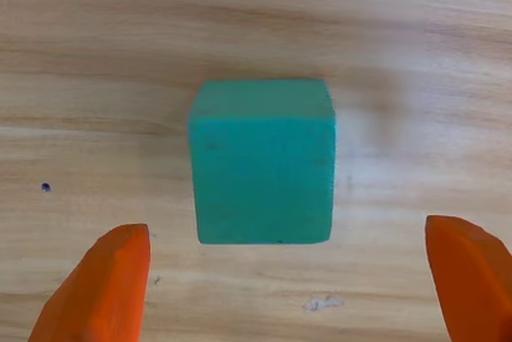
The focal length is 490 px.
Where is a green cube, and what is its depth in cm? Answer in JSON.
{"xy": [264, 161], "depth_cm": 13.6}
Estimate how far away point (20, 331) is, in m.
0.225
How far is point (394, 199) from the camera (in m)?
0.186
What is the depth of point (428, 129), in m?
0.172
